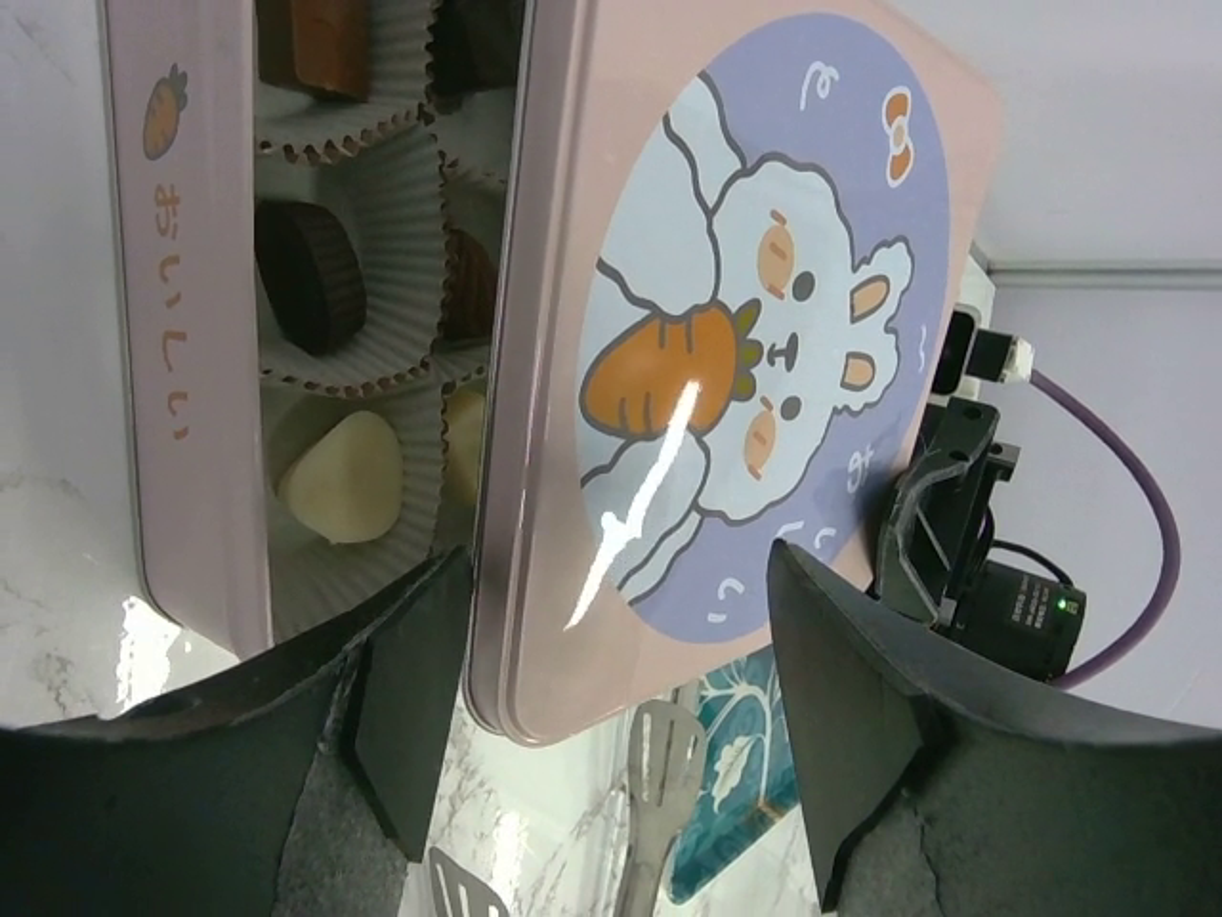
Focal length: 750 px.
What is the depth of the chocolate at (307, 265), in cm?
17.2
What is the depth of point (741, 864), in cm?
52.5
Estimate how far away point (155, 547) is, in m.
0.18
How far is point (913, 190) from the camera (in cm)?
20.6
